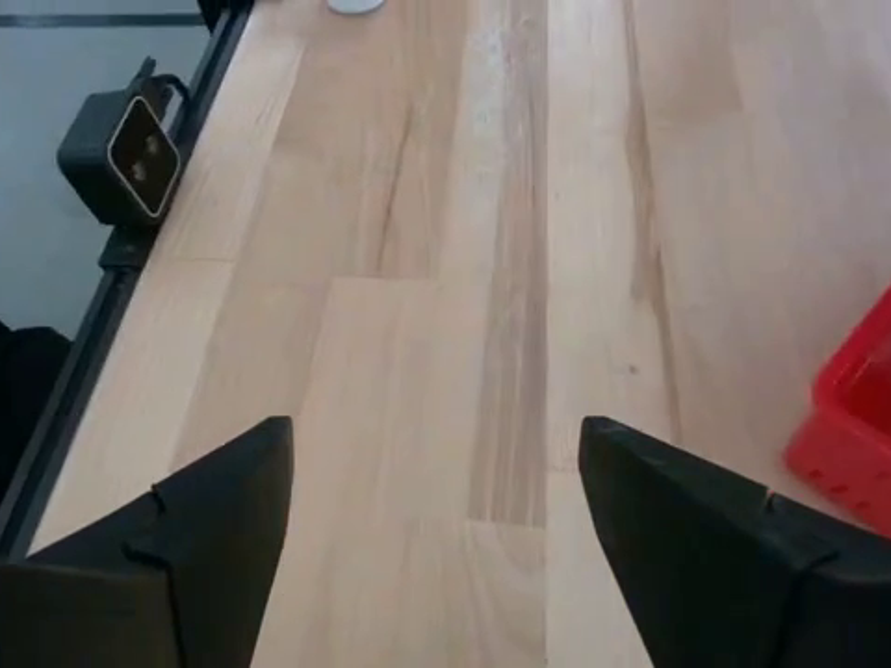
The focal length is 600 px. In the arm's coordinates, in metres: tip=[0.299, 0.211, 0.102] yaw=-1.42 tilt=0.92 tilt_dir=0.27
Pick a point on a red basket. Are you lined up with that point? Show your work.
Red basket: at (878, 448)
Where the gripper would land, going straight down: (456, 564)
Error right in the picture ≈ 0.111 m
Error up in the picture ≈ 0.016 m
Picture right, in the arm's axes = (cos(yaw), sin(yaw)) = (cos(-1.42), sin(-1.42)) = (0.150, -0.989)
Picture up, in the arm's axes = (-sin(yaw), cos(yaw)) = (0.989, 0.150)
Move = error right × picture right + error up × picture up = 0.111 × (0.150, -0.989) + 0.016 × (0.989, 0.150) = (0.032, -0.107) m
Target = tip + move = (0.299, 0.211) + (0.032, -0.107) = (0.331, 0.104) m
Length of the move = √(0.032² + (-0.107)²) = 0.112 m
Lined up (within 0.02 m)? 0.112 ≥ 0.02, so no
